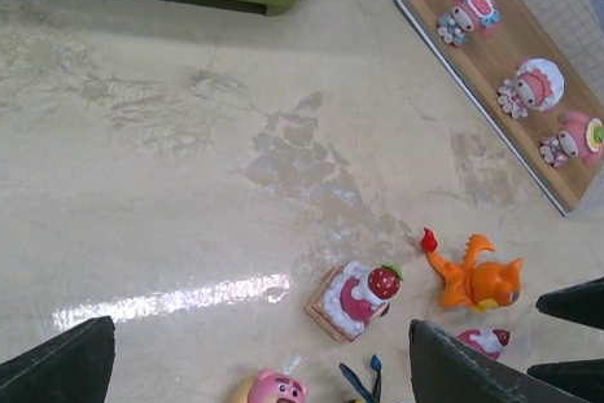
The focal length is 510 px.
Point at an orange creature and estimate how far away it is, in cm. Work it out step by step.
Location: (481, 287)
Opposite edges: (433, 267), (519, 277)
Apparent span = sqrt((519 - 433)^2 + (277 - 267)^2) = 87 px
True span ≈ 7.0 cm
Distance from the camera = focal length * true span / apparent span = 510 * 7.0 / 87 = 41.0 cm
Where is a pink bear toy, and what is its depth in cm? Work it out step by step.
Location: (582, 136)
Opposite edges: (572, 112), (572, 157)
Apparent span = 157 - 112 = 45 px
True span ≈ 4.6 cm
Distance from the camera = focal length * true span / apparent span = 510 * 4.6 / 45 = 52.1 cm
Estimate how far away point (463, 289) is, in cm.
41.7
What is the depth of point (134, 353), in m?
0.313
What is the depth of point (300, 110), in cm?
42.7
